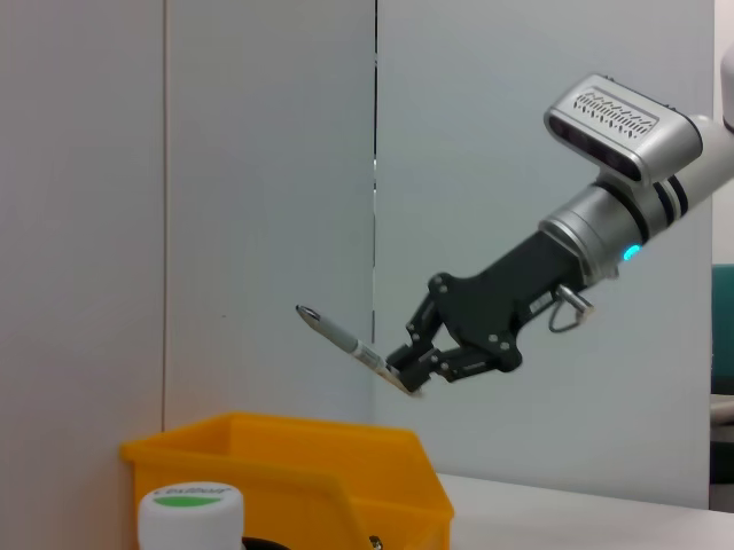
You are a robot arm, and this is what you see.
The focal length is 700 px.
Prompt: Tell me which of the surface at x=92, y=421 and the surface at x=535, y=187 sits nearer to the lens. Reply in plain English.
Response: Of the surface at x=92, y=421 and the surface at x=535, y=187, nearest the camera position is the surface at x=92, y=421.

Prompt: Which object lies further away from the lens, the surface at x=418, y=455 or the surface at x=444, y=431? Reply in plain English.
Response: Looking at the surface at x=418, y=455 and the surface at x=444, y=431, the one further back is the surface at x=444, y=431.

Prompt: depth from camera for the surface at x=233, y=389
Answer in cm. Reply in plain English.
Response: The surface at x=233, y=389 has a depth from the camera of 65.6 cm.

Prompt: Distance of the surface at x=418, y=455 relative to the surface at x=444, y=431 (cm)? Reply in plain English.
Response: The straight-line distance between the surface at x=444, y=431 and the surface at x=418, y=455 is 34.0 cm.

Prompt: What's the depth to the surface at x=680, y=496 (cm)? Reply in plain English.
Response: Seen from the camera, the surface at x=680, y=496 lies at a depth of 79.2 cm.

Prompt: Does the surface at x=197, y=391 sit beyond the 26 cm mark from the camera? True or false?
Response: True.

